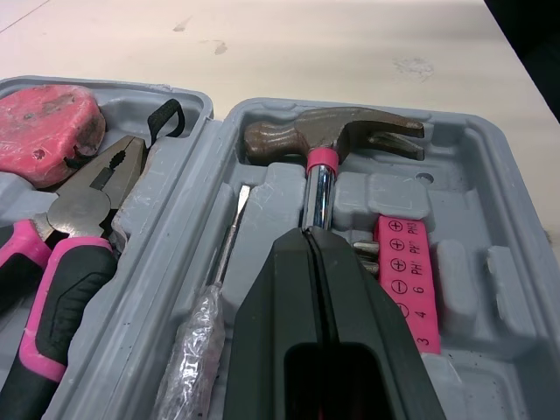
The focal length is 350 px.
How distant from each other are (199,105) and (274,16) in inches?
5.78

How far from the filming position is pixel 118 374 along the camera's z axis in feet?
0.271

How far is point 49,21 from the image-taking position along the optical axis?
28.6cm

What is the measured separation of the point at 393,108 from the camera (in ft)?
0.496

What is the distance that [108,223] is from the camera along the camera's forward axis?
0.123 m

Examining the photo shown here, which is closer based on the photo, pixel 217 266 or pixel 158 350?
pixel 158 350

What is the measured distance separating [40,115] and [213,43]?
0.435ft

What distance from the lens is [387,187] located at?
0.393 feet

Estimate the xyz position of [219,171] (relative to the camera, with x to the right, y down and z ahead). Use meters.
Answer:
(-0.022, -0.014, 0.127)

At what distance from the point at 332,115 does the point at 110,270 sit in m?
0.105

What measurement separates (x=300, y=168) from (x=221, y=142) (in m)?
0.034

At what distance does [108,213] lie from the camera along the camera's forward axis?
0.122 metres

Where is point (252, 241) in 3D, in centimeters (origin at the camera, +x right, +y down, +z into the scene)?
(-0.8, 1.0, 10.9)

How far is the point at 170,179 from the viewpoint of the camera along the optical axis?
0.418ft

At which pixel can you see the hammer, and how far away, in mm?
(321, 175), 127 mm

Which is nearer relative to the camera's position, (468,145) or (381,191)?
(381,191)

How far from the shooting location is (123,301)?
0.315 ft

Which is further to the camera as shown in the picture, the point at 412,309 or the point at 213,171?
the point at 213,171
